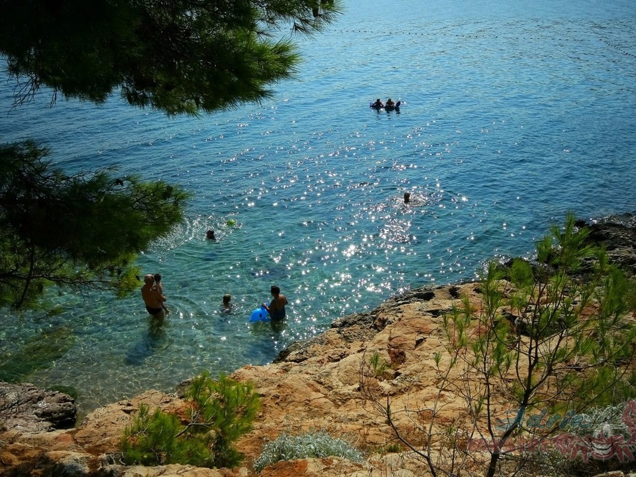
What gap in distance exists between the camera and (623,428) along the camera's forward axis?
5.49 m

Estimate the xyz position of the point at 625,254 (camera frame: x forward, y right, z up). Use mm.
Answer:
(15679, 8417, -445)

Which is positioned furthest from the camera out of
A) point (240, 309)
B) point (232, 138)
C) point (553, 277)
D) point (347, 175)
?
point (232, 138)

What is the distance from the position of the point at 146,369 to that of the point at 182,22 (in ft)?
25.4

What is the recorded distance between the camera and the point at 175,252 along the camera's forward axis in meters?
17.2

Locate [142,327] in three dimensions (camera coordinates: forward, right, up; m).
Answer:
(13.78, -4.20, -2.13)

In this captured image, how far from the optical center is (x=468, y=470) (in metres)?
5.32

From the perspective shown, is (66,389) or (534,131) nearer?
(66,389)

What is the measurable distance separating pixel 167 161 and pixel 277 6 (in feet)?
57.4

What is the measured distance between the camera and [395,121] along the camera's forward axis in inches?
1118

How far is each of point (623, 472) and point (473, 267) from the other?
10957mm

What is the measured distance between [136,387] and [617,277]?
9832 mm

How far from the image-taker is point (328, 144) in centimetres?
2547

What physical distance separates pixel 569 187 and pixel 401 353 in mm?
13068

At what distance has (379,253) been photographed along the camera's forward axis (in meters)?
17.2

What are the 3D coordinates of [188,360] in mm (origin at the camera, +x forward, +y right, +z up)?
(12608, -2832, -2673)

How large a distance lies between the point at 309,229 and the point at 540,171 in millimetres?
9972

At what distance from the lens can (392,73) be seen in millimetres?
36858

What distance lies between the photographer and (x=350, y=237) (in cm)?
1804

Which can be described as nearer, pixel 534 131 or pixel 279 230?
pixel 279 230

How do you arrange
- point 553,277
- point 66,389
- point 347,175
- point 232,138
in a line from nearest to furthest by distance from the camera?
point 553,277, point 66,389, point 347,175, point 232,138

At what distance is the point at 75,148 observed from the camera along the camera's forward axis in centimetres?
2397

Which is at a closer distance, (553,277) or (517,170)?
(553,277)
